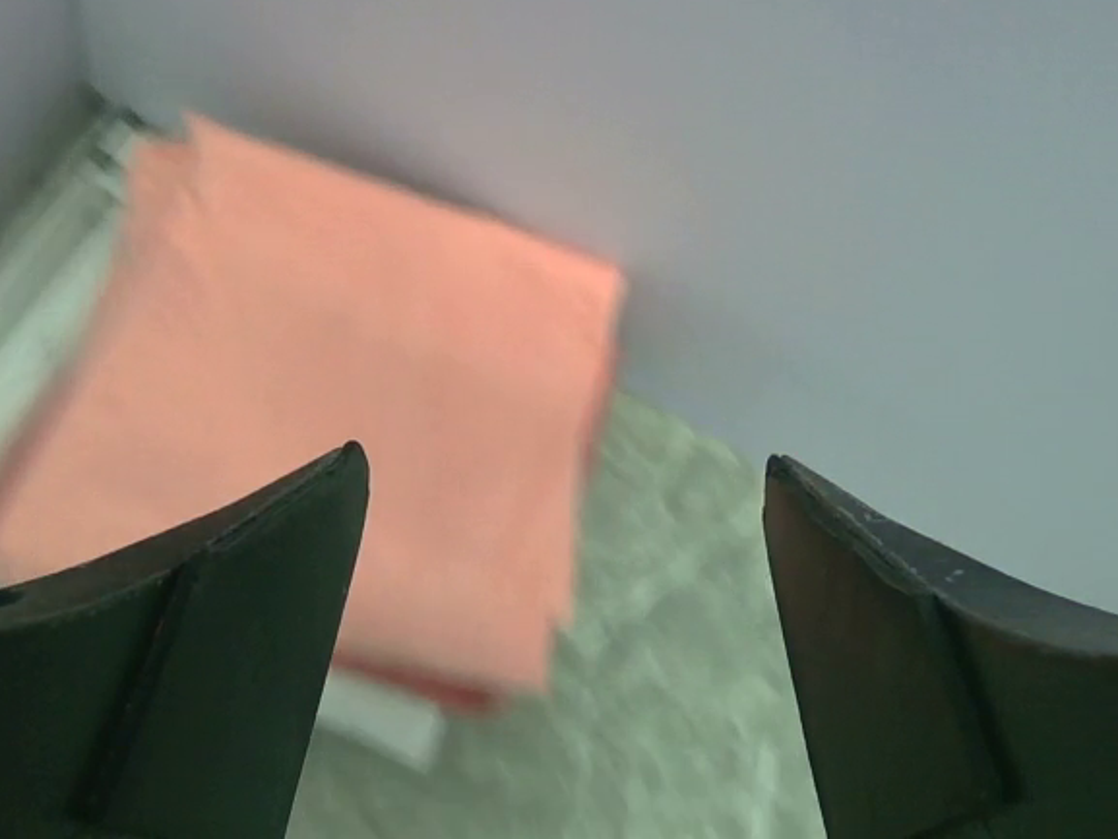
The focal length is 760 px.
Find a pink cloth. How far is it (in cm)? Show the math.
Position in the image: (297, 307)
Opposite edges: (90, 344), (575, 510)
Size in the image = sqrt((575 - 90)^2 + (510 - 344)^2) = 513 px
Physical size: about 23.8 cm
Depth = focal length * physical size / size in the image = 760 * 23.8 / 513 = 35.3 cm
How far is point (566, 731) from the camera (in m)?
0.422
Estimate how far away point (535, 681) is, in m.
0.368
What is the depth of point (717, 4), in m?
0.245
